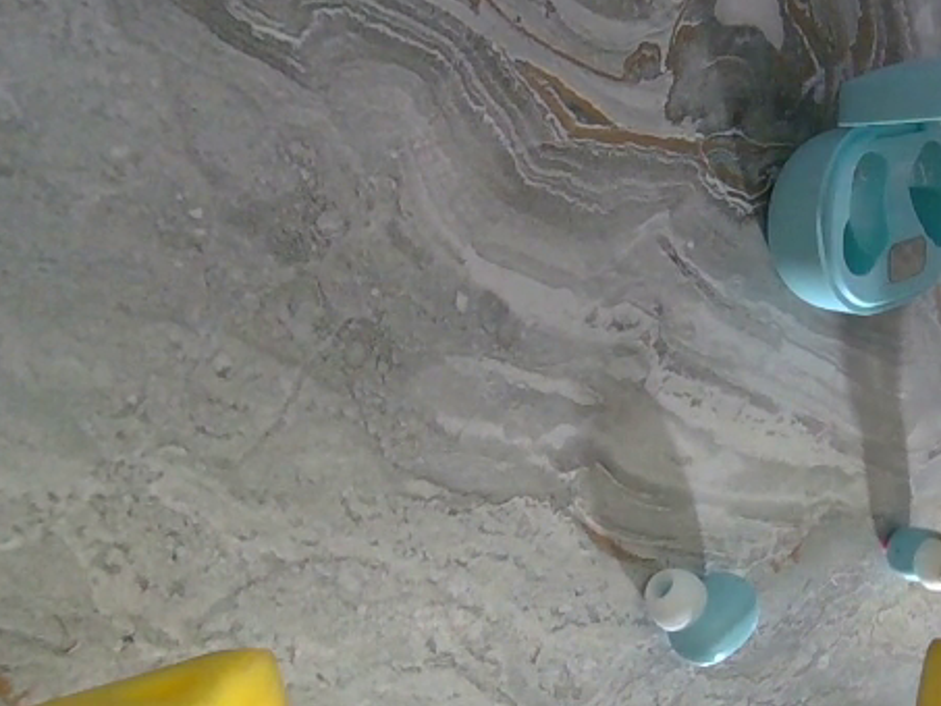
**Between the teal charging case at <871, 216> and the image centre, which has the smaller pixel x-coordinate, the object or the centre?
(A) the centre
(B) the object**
(A)

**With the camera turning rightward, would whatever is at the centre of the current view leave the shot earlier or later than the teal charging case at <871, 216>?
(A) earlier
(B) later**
(A)

